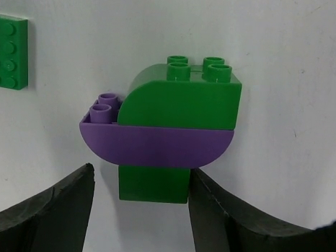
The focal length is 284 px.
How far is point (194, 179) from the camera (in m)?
0.124
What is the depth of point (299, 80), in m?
0.132
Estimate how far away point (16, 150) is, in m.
0.159
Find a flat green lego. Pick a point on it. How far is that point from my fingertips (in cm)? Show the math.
Where the fingertips would meet: pixel (139, 170), depth ≈ 14.9 cm
Flat green lego: pixel (5, 51), depth ≈ 12.5 cm
Ahead = object depth - fingertip depth = 12.5 - 14.9 = -2.4 cm
Right of the fingertips ≈ -5.9 cm
Down from the fingertips ≈ -5.6 cm
Distance = √(ahead² + right² + down²) = √((-2.4)² + (-5.9)² + (-5.6)²) = 8.5 cm
